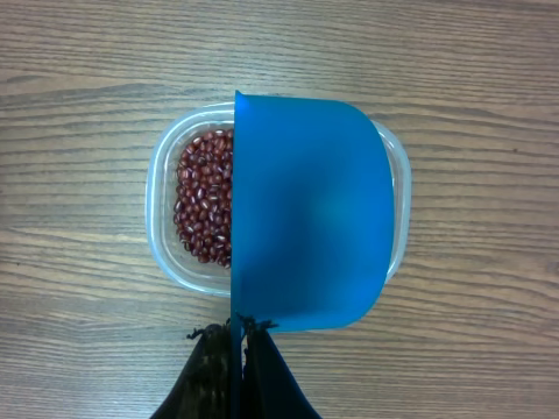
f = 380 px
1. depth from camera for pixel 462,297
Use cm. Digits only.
32.8
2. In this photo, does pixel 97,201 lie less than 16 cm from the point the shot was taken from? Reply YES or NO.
NO
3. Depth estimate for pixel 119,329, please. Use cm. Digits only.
29.8
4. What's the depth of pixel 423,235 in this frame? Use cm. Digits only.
31.9
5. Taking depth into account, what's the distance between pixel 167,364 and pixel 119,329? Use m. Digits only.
0.049
